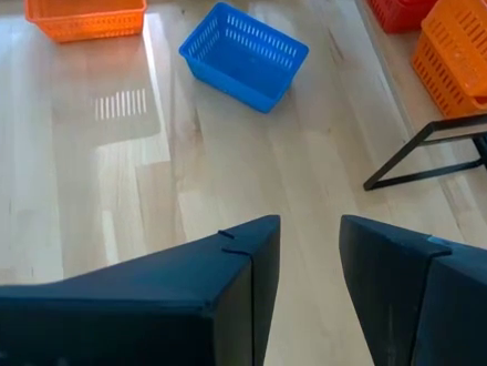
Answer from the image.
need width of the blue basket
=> About 16.2 centimeters.
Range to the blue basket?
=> Depth: 57.5 centimeters.
